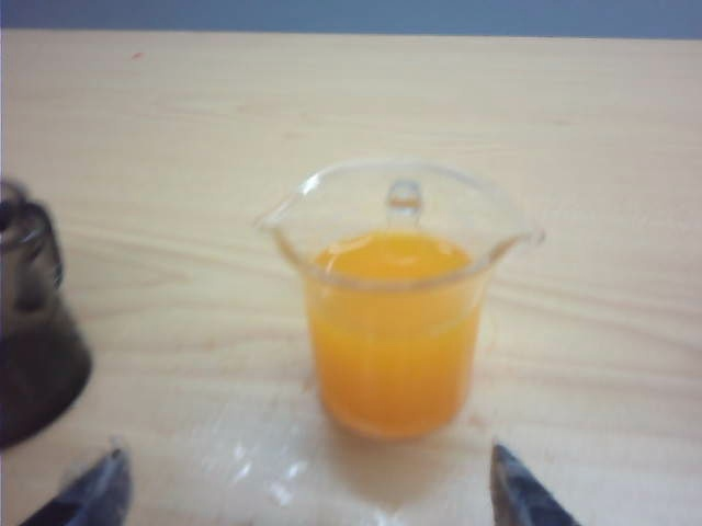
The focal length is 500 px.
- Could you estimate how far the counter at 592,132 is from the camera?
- About 30.6 centimetres
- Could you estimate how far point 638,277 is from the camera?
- About 20.0 centimetres
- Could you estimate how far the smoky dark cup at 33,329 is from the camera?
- About 14.3 centimetres
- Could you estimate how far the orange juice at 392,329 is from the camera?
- About 12.7 centimetres
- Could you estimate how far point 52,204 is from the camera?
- About 26.3 centimetres
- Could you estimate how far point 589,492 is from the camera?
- About 13.3 centimetres
